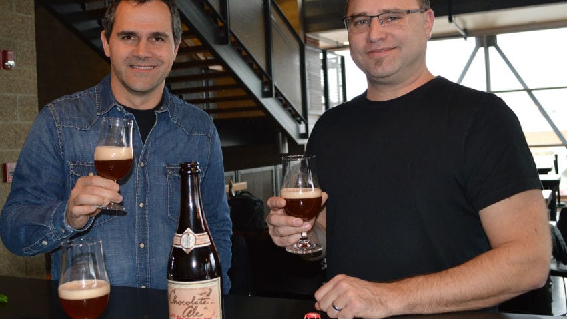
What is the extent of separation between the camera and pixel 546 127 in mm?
13107

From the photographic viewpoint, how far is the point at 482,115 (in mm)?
1582

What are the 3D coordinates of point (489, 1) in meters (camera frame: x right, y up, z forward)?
(3.75, 2.89, 10.49)

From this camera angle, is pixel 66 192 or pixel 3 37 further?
pixel 3 37

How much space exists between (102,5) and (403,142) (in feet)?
17.5

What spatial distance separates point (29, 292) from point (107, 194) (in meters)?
0.54

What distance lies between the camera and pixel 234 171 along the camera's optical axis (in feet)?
21.9

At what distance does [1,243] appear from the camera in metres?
3.55

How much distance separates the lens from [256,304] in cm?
139

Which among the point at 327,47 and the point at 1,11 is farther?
the point at 327,47

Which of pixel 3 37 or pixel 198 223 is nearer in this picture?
pixel 198 223

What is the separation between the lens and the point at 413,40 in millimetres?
1683

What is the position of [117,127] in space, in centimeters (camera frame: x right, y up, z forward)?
(-43, 8, 140)

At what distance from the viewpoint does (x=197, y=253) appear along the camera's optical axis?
1.09m

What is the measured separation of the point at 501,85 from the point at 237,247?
39.3ft

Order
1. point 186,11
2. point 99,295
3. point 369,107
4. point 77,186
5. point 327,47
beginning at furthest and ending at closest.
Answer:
point 327,47 → point 186,11 → point 369,107 → point 77,186 → point 99,295

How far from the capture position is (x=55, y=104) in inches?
74.4

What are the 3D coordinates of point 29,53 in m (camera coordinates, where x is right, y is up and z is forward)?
(-1.75, 0.73, 3.74)

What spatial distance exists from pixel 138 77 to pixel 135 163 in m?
0.30

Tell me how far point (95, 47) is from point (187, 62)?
1.06 m

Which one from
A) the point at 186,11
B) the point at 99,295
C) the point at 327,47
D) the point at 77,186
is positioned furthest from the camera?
the point at 327,47

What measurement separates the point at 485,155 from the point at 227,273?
100 cm

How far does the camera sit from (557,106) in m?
13.1
